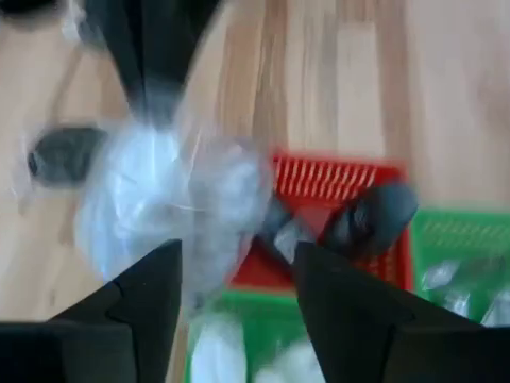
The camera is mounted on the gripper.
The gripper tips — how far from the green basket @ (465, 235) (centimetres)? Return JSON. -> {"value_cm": 25.4}
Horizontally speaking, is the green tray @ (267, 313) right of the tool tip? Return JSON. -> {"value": true}
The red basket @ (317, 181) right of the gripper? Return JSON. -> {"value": true}
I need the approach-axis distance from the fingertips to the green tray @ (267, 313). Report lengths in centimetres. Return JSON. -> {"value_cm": 12.2}
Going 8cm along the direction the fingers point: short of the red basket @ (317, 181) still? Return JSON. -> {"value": true}
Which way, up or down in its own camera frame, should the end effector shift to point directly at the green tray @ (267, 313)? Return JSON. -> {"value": "down"}
